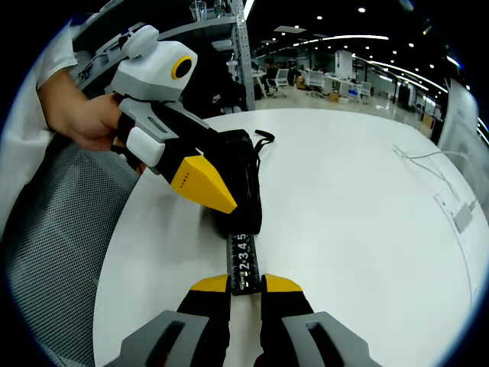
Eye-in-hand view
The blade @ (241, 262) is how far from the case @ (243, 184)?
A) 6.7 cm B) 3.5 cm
A)

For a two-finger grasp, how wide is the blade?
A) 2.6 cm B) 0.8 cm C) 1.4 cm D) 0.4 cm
A)

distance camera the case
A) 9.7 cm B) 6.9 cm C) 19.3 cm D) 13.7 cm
D)

